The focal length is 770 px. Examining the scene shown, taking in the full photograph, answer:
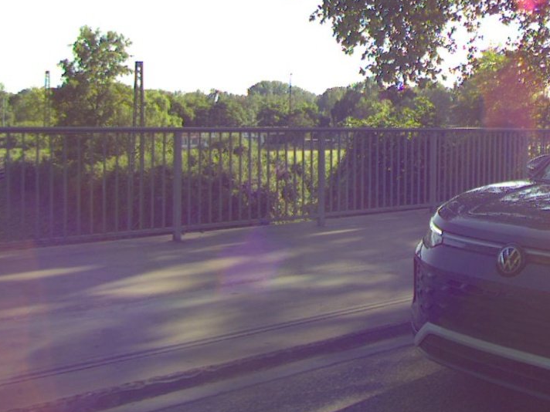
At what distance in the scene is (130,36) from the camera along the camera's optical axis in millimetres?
62654

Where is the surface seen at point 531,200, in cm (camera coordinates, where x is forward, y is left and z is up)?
(404, -138, 2)

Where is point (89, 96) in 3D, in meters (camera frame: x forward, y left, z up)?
(60.66, 14.41, 8.36)

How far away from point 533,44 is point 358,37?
1114 cm

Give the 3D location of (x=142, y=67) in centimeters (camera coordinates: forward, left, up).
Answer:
(4010, 686, 696)

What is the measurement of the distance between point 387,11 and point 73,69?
48622 millimetres

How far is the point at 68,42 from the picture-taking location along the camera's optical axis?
203ft

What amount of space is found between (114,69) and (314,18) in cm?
4563

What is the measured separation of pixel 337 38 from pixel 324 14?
6.60ft

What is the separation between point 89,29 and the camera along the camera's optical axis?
5999 centimetres

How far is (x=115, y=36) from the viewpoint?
61868mm

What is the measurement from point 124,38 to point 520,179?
60386mm

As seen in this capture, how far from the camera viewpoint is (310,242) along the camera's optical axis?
8.31 metres

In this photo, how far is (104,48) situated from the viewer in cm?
6140

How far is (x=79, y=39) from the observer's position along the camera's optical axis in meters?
59.9

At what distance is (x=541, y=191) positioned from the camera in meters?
4.32

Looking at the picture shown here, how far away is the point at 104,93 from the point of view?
195 feet
